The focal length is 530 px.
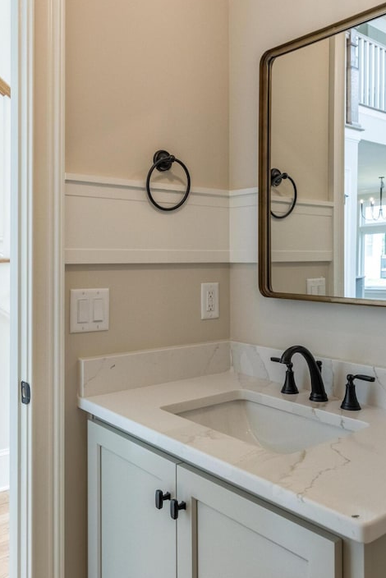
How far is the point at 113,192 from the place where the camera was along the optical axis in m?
1.49

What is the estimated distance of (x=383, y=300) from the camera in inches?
52.1

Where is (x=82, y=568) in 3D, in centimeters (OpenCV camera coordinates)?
(-30, 76, 147)

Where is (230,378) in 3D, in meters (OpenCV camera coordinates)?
(0.12, 0.28, 1.66)

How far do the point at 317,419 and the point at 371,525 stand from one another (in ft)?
1.79

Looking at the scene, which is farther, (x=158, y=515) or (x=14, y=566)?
(x=14, y=566)

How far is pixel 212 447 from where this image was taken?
3.52 feet

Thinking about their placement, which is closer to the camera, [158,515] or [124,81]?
[158,515]

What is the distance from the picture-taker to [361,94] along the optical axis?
1354mm

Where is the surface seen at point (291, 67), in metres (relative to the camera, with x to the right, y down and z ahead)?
(0.29, -0.65, 1.54)

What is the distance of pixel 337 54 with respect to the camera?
1.41 meters

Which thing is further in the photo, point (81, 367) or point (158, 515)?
point (81, 367)

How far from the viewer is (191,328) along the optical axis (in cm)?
170

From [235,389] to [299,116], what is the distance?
811 millimetres

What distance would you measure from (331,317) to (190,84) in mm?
854

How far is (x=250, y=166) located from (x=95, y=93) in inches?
21.2

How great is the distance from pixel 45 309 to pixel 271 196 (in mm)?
744

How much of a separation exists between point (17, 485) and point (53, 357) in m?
0.36

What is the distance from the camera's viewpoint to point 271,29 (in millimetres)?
1608

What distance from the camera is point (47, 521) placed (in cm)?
140

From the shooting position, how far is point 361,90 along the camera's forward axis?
4.44ft
